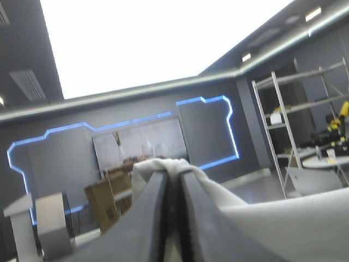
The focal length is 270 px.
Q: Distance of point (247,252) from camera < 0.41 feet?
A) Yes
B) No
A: A
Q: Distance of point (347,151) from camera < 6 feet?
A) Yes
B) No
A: B
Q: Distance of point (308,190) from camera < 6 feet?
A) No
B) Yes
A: A
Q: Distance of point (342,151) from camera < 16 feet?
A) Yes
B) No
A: A
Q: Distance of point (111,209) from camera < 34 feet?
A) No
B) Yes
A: B
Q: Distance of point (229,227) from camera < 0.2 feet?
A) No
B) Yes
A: A
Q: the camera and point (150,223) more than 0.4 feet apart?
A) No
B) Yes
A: A
